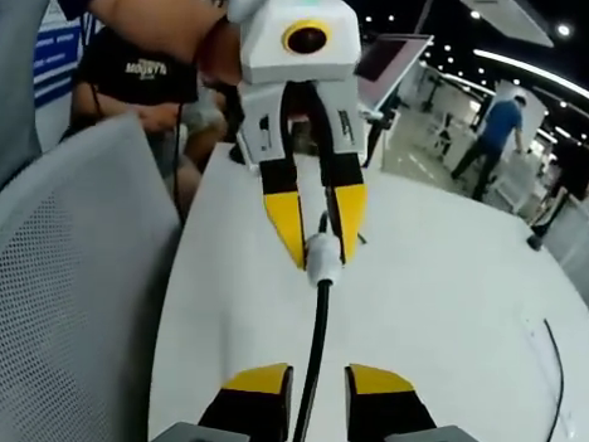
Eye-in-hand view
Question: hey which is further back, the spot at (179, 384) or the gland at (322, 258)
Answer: The spot at (179, 384)

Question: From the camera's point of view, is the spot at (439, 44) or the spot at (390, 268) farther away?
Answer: The spot at (439, 44)

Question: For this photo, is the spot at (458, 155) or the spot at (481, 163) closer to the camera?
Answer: The spot at (481, 163)

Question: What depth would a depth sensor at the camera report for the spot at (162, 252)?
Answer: 30.6 cm

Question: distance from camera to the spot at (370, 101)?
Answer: 57.8 cm

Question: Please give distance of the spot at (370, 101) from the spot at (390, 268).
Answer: 41.3 cm

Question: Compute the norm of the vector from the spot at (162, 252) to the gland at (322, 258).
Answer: 24.4 cm

